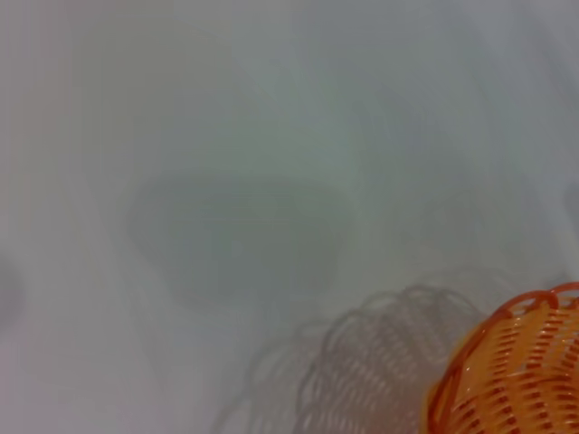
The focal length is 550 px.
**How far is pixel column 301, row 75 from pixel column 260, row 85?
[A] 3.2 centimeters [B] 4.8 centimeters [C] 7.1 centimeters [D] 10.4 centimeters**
A

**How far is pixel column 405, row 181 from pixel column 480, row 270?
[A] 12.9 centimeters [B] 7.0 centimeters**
B

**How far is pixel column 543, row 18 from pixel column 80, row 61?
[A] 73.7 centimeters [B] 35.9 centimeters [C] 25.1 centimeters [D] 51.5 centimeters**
D

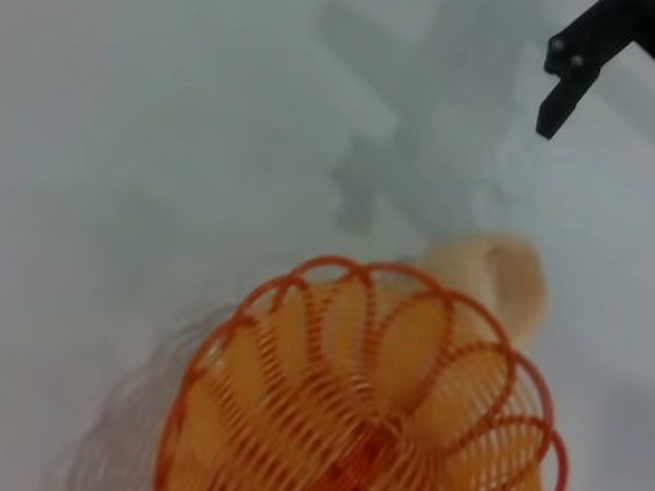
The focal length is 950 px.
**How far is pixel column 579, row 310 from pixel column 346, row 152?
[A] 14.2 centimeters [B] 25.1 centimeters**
A

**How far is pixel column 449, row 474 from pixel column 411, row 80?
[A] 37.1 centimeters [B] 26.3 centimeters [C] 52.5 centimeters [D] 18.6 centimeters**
B

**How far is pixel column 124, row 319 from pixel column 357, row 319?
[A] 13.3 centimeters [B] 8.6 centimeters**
B

